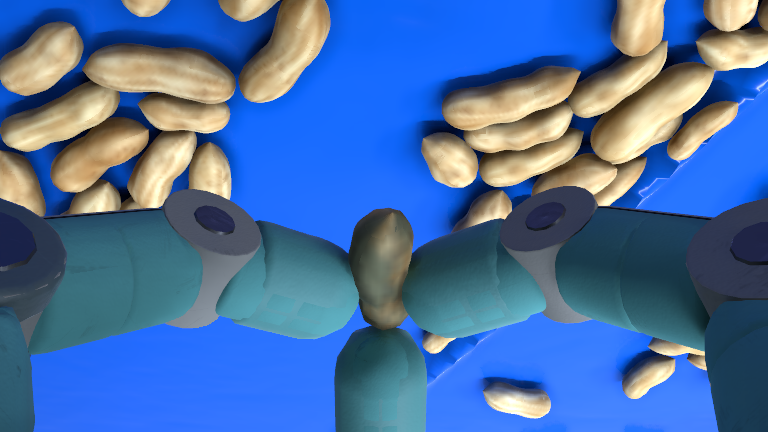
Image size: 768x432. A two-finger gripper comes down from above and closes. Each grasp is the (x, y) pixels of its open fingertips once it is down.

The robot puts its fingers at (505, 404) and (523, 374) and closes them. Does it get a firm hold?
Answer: Yes

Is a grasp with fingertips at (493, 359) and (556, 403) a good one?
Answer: No

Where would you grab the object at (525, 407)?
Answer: [[467, 384], [559, 394]]

